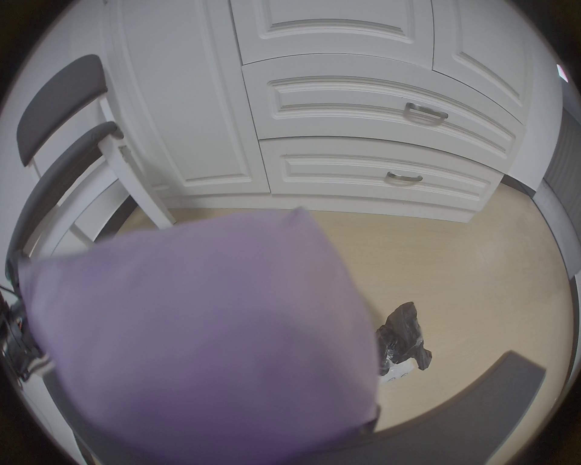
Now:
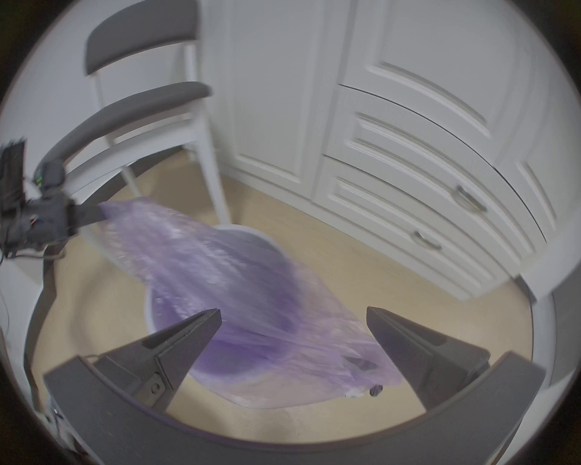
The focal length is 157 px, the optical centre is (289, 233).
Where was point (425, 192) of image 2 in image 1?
[376, 127]
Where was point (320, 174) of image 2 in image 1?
[266, 161]
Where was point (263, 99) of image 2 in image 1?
[181, 116]
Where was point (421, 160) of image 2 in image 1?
[355, 97]
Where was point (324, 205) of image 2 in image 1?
[286, 190]
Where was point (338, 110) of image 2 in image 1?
[252, 89]
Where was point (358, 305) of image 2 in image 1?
[365, 274]
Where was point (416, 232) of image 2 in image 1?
[388, 173]
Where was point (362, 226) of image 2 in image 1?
[333, 195]
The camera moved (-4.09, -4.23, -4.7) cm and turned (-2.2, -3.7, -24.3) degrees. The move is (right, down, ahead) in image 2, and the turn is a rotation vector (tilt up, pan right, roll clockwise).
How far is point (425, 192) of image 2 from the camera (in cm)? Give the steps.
Match in image 1: (376, 127)
Lens distortion: too large to triangulate
Estimated depth ≈ 31.2 cm
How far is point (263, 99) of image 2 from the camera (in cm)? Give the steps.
Match in image 1: (181, 116)
Lens distortion: too large to triangulate
Estimated depth ≈ 36.4 cm
